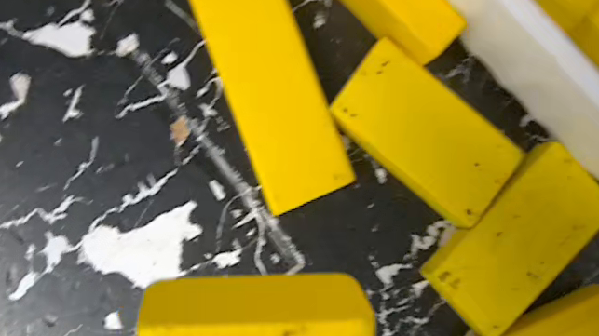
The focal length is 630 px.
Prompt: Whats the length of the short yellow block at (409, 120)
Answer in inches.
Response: 2.4

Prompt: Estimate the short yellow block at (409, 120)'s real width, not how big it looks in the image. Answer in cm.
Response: 3.3

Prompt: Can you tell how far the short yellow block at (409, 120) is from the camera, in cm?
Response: 20.7

